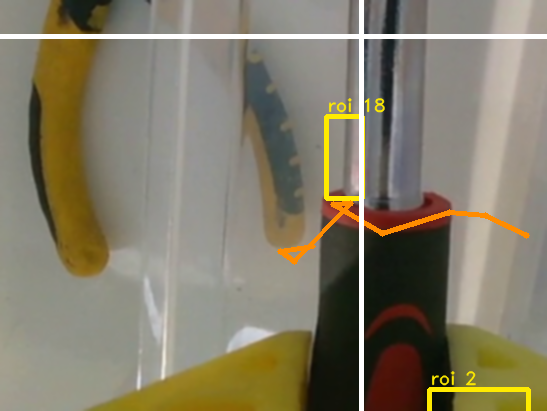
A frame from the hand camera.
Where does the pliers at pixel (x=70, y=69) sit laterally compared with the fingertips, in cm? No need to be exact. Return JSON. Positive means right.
{"right_cm": -8}

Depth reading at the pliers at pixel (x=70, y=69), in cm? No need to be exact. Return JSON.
{"value_cm": 16}

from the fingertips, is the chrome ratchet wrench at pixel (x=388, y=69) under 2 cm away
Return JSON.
{"value": false}

